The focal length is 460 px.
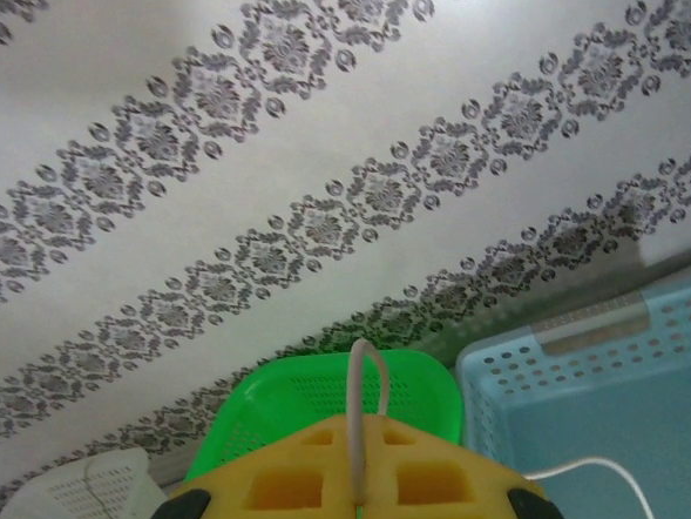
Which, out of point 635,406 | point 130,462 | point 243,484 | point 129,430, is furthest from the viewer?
point 129,430

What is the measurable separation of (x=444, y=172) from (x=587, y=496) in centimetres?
26.3

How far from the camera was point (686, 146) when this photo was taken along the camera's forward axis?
36.0 centimetres

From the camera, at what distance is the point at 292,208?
0.384m

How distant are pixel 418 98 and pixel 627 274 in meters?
0.275

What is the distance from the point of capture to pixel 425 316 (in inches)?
18.20

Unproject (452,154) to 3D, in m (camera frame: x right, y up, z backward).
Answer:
(0.083, 0.082, -0.360)

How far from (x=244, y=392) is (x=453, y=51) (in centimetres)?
37.2

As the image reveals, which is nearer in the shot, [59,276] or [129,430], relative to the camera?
[59,276]

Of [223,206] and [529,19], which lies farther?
[223,206]

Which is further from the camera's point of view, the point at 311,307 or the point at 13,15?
the point at 311,307

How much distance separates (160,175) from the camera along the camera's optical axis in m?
0.361

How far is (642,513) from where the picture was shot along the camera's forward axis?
0.990 ft

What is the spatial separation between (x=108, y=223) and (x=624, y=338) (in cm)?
42.1

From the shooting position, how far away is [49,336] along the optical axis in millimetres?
458

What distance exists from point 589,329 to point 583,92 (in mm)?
175

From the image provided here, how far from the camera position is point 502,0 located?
295 mm

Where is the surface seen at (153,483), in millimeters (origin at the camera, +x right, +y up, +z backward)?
(-204, -237, -485)

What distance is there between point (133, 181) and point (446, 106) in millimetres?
247

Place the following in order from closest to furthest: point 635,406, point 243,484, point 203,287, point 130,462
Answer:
point 243,484 < point 635,406 < point 203,287 < point 130,462

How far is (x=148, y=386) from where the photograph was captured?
51.1cm

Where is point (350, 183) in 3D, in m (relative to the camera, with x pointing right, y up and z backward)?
(0.004, 0.061, -0.371)

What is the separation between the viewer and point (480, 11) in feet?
0.981
